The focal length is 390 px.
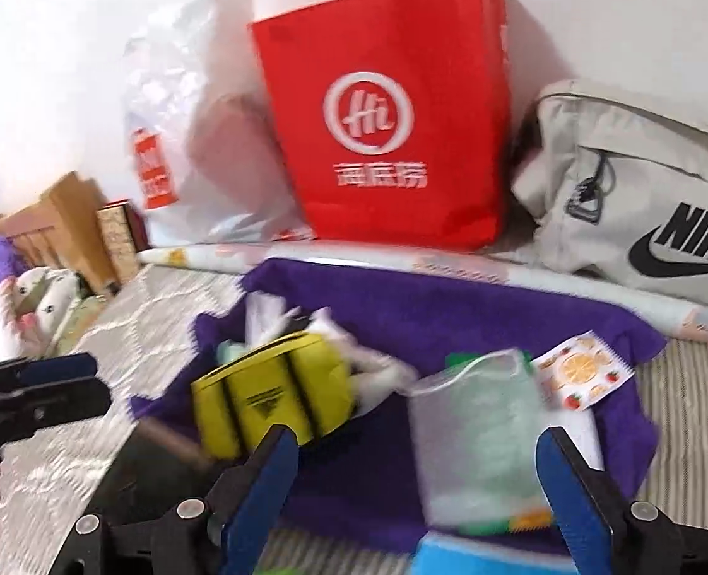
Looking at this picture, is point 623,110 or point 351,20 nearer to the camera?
point 623,110

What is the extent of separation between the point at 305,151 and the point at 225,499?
1.247 feet

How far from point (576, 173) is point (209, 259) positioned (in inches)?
16.21

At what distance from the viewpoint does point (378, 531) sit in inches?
6.97

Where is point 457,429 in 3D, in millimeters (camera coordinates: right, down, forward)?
(59, 83, 209)

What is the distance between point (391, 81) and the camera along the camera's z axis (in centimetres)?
30.8

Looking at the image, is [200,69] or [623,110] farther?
[200,69]

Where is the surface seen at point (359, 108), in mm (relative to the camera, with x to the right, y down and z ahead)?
(0, -169, 340)

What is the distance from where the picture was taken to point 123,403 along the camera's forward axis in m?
0.34

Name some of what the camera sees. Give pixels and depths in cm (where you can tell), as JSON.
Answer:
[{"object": "fruit-print packet", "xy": [584, 371], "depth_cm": 23.6}, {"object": "grey Nike bag", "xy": [681, 203], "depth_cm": 22.5}, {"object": "purple towel", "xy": [442, 304], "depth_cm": 32.1}, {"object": "white mesh bag", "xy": [479, 443]}, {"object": "yellow pouch", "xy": [277, 399], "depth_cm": 24.4}]

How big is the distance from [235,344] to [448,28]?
1.028 feet

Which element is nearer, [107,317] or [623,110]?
[623,110]

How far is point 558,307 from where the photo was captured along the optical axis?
0.28 m

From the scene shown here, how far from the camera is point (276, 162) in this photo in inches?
17.92

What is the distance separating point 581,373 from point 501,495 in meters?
0.12

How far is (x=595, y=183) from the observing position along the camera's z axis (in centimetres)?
27.5

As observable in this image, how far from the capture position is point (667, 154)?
225 millimetres

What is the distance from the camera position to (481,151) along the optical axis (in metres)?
0.32
